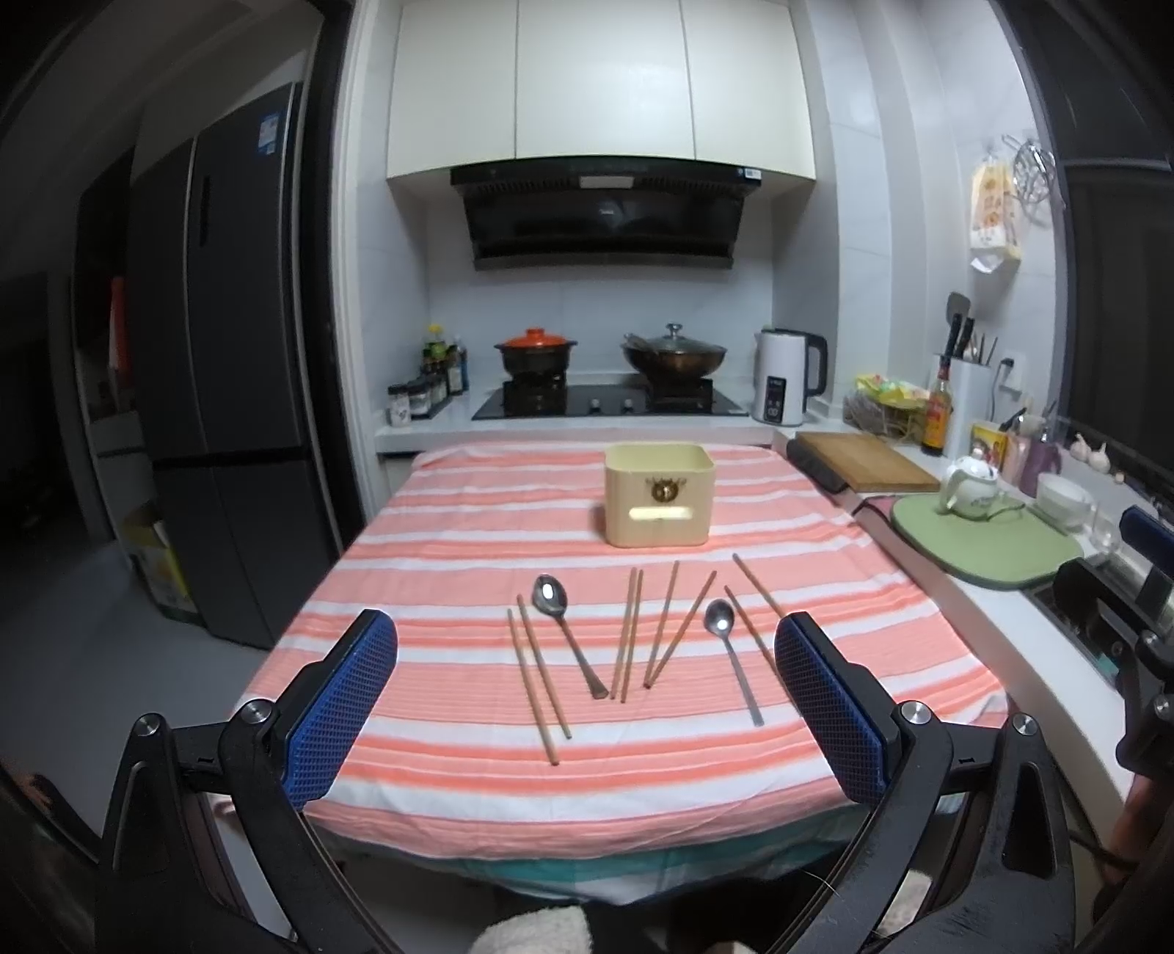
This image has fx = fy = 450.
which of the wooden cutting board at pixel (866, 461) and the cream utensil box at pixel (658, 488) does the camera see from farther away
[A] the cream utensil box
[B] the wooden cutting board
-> [B]
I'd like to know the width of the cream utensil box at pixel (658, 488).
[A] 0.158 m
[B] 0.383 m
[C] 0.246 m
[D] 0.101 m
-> [A]
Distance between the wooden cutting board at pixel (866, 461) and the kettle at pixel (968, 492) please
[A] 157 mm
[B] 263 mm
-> [B]
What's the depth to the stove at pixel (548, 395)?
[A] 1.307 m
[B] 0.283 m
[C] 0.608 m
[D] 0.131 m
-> [A]
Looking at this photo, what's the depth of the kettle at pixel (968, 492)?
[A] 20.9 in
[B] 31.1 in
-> [A]
